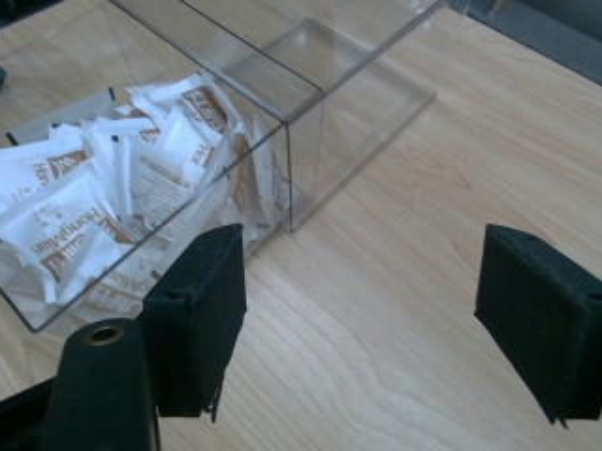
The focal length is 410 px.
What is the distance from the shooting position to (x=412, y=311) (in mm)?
259

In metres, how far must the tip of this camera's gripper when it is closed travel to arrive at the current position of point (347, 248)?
0.171

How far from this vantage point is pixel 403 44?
0.233m

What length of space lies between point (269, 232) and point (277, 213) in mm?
15

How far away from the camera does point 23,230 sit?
0.659 ft

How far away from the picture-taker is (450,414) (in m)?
0.229

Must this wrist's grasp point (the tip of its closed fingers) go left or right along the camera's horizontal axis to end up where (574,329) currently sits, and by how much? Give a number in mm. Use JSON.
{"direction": "right", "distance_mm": 30}

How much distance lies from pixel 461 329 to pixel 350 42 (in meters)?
0.280

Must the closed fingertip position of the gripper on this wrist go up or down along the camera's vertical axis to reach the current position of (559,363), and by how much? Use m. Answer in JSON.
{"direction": "down", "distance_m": 0.018}

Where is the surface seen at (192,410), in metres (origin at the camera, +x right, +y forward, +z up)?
(-0.019, 0.073, -0.033)

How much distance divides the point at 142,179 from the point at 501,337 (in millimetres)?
201

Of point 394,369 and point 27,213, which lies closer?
point 27,213

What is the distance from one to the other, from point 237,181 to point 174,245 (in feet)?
0.165

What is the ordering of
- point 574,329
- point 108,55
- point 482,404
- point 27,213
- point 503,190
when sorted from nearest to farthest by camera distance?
1. point 574,329
2. point 27,213
3. point 482,404
4. point 108,55
5. point 503,190

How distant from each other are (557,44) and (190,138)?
1.472 metres

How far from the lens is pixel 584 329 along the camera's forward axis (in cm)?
6.4

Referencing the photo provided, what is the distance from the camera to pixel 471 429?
0.741ft

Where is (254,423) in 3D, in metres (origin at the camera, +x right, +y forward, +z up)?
(-0.025, 0.230, -0.111)

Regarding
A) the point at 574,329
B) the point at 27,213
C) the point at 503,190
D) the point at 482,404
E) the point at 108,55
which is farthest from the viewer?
the point at 503,190

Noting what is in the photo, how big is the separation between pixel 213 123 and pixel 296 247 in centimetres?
9.8

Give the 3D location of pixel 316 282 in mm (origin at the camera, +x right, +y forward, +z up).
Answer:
(11, 270, -38)

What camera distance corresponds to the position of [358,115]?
0.253 metres

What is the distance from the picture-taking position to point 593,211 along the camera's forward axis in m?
0.295

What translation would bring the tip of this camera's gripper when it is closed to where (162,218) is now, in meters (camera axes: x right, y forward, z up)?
(-0.090, 0.115, 0.010)

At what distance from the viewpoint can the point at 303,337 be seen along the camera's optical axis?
0.828 ft

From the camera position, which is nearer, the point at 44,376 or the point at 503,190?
the point at 44,376

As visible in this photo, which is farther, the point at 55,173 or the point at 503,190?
the point at 503,190
